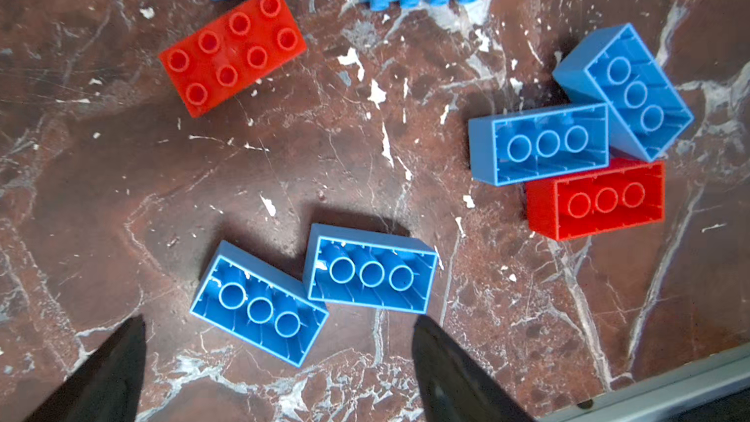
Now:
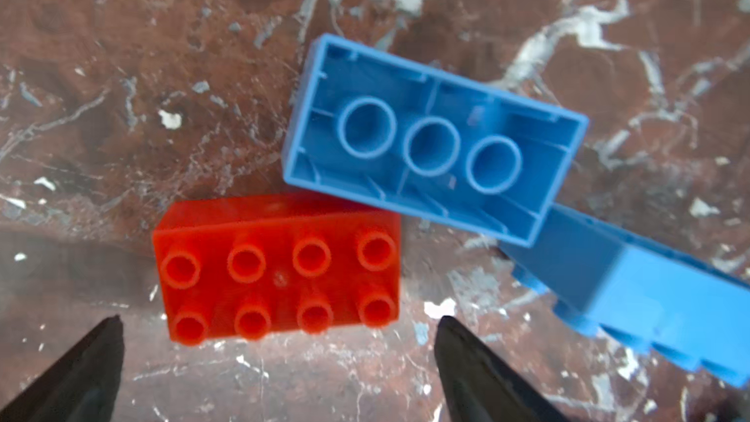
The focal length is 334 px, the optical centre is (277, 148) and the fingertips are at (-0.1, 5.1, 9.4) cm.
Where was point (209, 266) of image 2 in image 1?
[191, 53]
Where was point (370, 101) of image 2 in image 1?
out of view
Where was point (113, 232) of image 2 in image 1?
[142, 94]
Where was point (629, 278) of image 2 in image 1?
out of view
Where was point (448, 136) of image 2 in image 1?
out of view
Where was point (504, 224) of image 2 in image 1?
out of view
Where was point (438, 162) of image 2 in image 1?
out of view
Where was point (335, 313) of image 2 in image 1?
[267, 51]
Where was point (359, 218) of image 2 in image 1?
out of view
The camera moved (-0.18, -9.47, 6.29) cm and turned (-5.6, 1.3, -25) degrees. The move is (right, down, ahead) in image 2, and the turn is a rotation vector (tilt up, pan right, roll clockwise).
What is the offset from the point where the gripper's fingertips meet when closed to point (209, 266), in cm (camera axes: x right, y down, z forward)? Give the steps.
Same point in image 1: (191, 53)
Lens distortion: small
Corrected for the turn = (191, 53) rotated by (5.6, -1.3, 25) degrees = (237, -14)
Shift in y = -14 - 266 = -280 px
Pixels from centre = -14 - 148 = -162 px
Depth = (focal length * move down - pixels from centre * move ahead) / shift = (334 * (-9.47) - (-162) * 6.29) / (-280) = (-3162.98 - (-1018.98)) / (-280) = -2144 / (-280) = 7.7 cm
Right of the camera ≈ -1.6 cm
Down from the camera ≈ 2.5 cm
From the fingertips = (right, down, depth) - fingertips = (-1.6, 2.5, 7.7) - (-0.1, 5.1, 9.4) = (-1.5, -2.6, -1.7) cm
Between the fingers? no
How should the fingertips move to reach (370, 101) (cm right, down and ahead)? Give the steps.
Same point in image 1: out of view, so can't triangulate
Depth ≈ 7.5 cm
Right of the camera = (x - centre x) * depth / focal length = (370 - 277) * 7.5 / 334 = 2.1 cm
Down from the camera = (y - centre y) * depth / focal length = (101 - 148) * 7.5 / 334 = -1.1 cm
From the fingertips = (right, down, depth) - fingertips = (2.1, -1.1, 7.5) - (-0.1, 5.1, 9.4) = (2.2, -6.2, -1.9) cm
Between the fingers? no
